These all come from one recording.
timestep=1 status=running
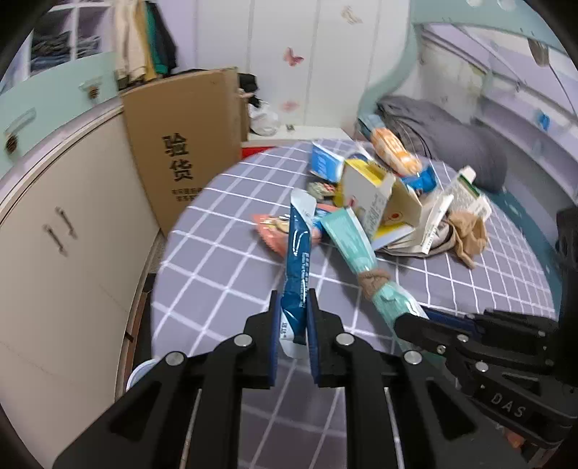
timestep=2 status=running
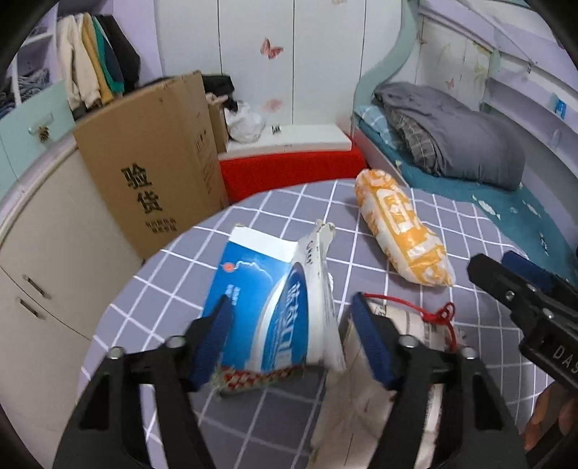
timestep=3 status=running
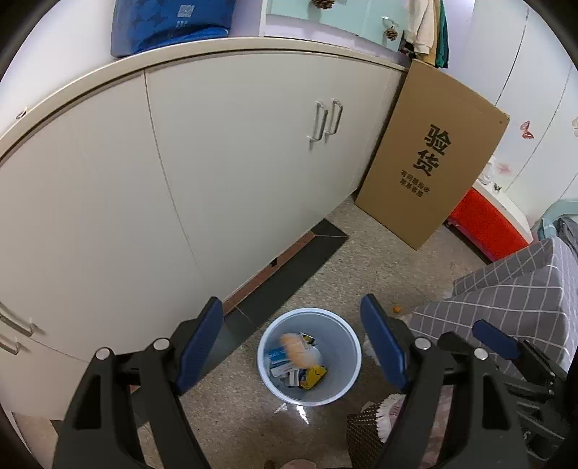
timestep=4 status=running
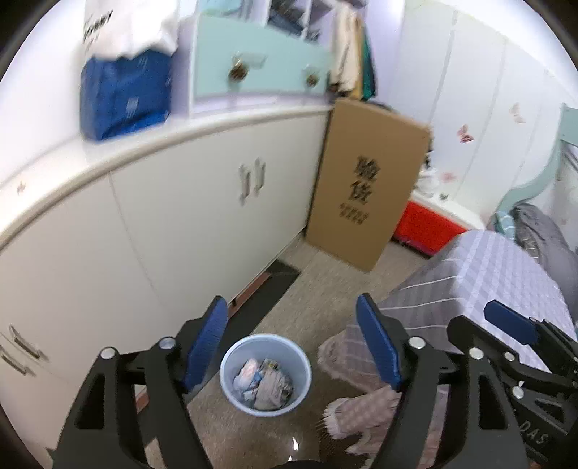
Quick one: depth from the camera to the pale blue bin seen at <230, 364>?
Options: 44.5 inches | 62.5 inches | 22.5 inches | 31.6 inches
22.5 inches
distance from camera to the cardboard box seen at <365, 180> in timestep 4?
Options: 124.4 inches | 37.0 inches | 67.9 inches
37.0 inches
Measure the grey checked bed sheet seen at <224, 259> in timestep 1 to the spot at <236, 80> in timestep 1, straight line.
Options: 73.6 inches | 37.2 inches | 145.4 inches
37.2 inches
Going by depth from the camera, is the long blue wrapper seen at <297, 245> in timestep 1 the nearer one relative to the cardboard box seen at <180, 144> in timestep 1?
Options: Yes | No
Yes
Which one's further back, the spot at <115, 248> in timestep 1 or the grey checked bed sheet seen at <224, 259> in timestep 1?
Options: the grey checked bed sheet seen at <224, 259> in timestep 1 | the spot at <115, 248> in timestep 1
the spot at <115, 248> in timestep 1
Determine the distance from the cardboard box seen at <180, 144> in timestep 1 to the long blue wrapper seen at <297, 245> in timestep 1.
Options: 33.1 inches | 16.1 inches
33.1 inches
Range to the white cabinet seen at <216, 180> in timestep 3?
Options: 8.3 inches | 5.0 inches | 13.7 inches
13.7 inches
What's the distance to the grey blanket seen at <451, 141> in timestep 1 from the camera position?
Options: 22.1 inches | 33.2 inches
33.2 inches
